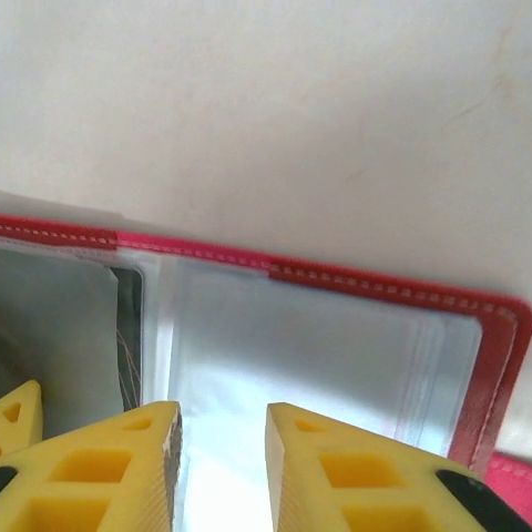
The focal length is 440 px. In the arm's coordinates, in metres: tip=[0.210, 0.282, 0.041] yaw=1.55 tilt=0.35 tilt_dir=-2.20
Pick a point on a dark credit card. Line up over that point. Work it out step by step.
Dark credit card: at (126, 327)
Going straight down, the gripper lands at: (252, 363)
Error right in the image ≈ -0.037 m
Error up in the image ≈ 0.006 m
Image right, in the arm's axes = (cos(yaw), sin(yaw)) = (cos(1.55), sin(1.55)) = (0.021, 1.000)
Image up, in the arm's axes = (-sin(yaw), cos(yaw)) = (-1.000, 0.021)
Move = error right × image right + error up × image up = -0.037 × (0.021, 1.000) + 0.006 × (-1.000, 0.021) = (-0.007, -0.037) m
Goal = tip + move = (0.210, 0.282) + (-0.007, -0.037) = (0.203, 0.245) m
Distance to move = √((-0.007)² + (-0.037)²) = 0.038 m
Lined up before moving (within 0.02 m)? 0.038 ≥ 0.02, so no
